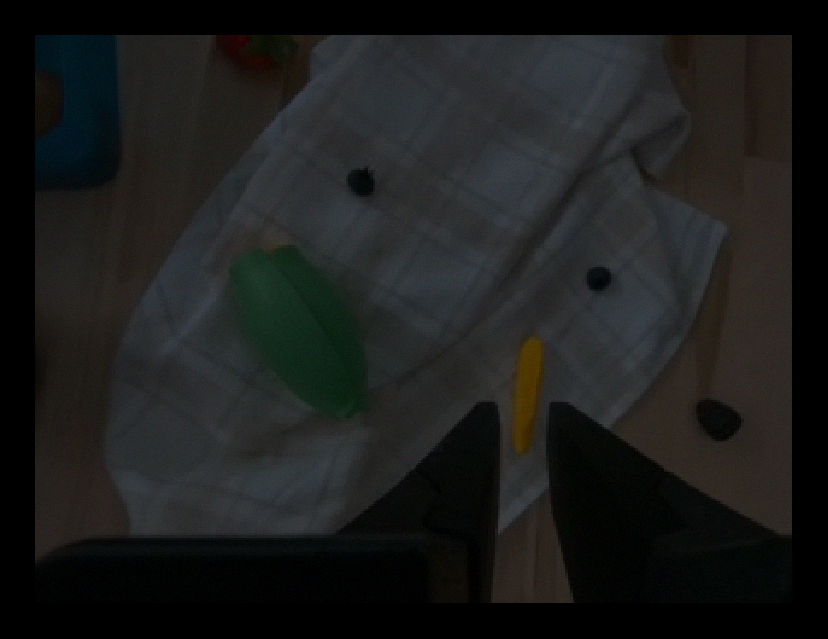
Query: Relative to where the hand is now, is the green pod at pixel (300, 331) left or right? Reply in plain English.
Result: Left for the green pod at pixel (300, 331).
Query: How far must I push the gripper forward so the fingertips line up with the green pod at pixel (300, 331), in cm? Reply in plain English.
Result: Around 13.1 cm forward.
